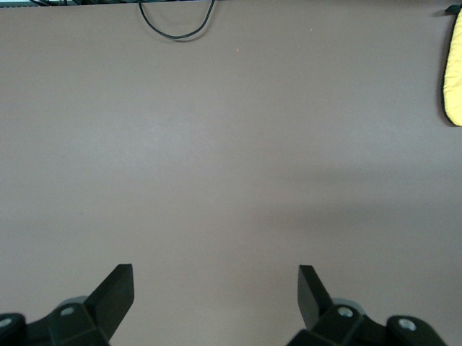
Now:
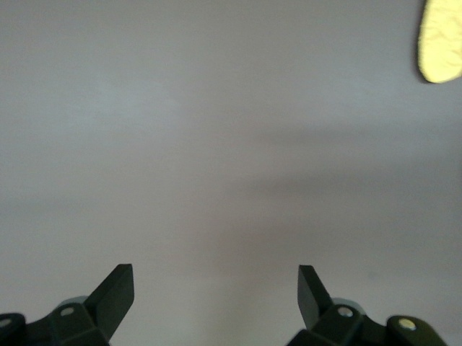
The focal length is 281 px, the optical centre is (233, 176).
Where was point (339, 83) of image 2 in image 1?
[367, 126]
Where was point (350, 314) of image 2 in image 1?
on the gripper
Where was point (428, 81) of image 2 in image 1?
[456, 125]
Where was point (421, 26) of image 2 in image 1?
[446, 76]
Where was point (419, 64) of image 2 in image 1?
[446, 109]
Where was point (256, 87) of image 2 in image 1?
[290, 129]
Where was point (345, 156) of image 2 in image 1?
[375, 194]
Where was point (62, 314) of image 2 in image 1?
on the gripper
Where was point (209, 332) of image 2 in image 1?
out of view
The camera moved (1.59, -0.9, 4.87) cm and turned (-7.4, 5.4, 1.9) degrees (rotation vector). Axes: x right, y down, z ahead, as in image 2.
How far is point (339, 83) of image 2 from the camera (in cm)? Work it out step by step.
Match in image 1: (367, 126)
Lens distortion: small
With the camera's turn undone = (367, 126) rotated by (7.4, -5.4, -1.9) degrees = (337, 86)
Parallax in y = 86 - 83 = 3 px, too small to triangulate
Depth by eye ≈ 54.2 cm
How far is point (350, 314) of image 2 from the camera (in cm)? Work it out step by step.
Match in image 1: it moves with the camera, so can't triangulate
Depth by eye ≈ 10.2 cm
